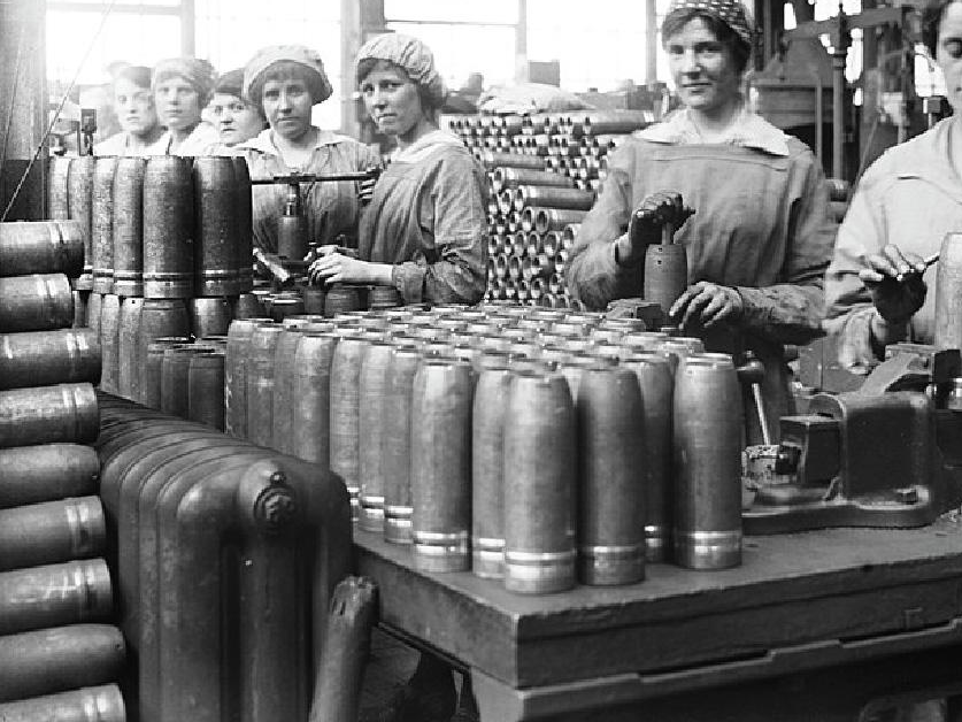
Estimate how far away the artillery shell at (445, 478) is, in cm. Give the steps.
Endpoints: (442, 357), (439, 572)
Real size ≈ 29.2 cm
Apparent size = √((442 - 439)² + (572 - 357)²) = 215 px
Focal length ≈ 1560 px
Depth = focal length × real size / apparent size = 1560 × 29.2 / 215 = 211.9 cm
